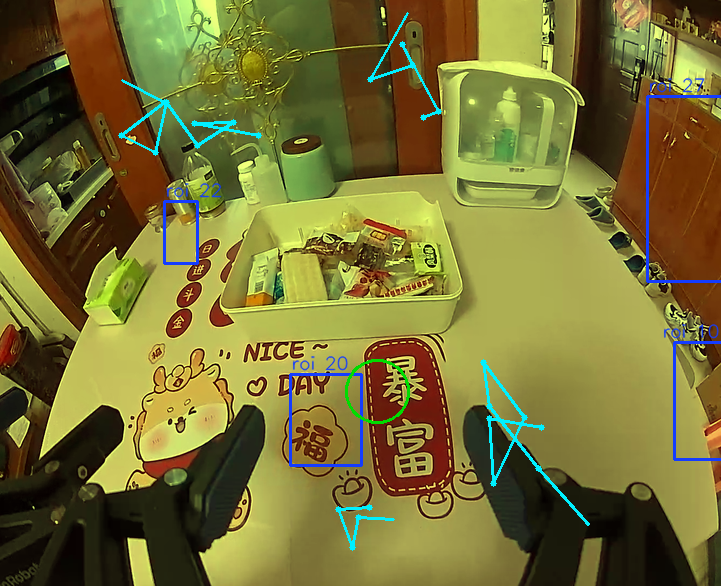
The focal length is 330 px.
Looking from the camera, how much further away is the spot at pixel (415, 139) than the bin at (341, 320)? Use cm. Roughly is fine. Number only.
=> 30
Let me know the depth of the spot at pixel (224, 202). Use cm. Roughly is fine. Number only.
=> 75
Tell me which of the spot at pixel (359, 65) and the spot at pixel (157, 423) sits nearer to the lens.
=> spot at pixel (157, 423)
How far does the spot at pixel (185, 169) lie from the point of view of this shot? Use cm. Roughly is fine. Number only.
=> 65
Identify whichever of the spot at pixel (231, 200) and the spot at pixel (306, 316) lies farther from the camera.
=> spot at pixel (231, 200)
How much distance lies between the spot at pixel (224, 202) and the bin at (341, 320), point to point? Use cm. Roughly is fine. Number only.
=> 52
